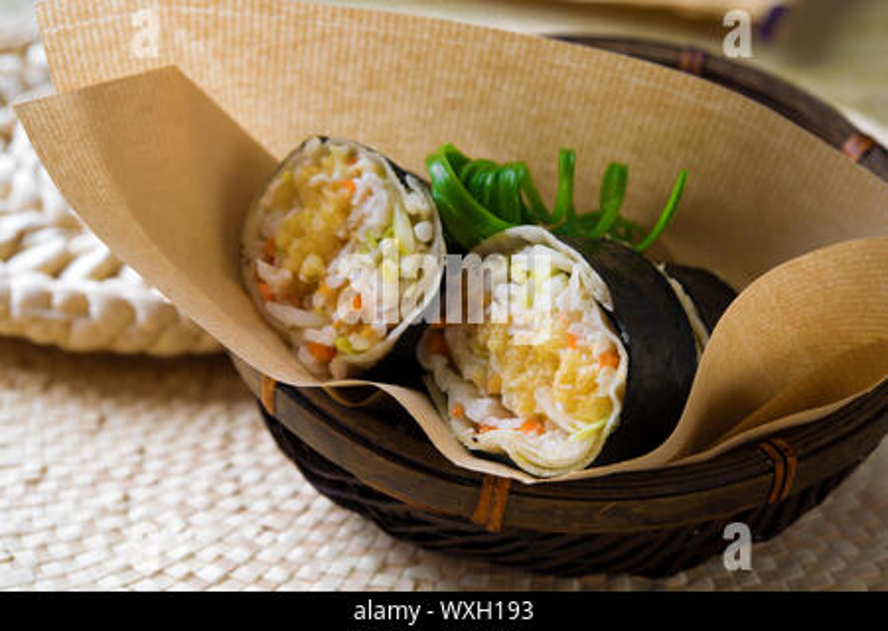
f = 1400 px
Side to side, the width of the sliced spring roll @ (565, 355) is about 5.6 cm.
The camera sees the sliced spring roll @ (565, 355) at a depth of 31.6 cm.
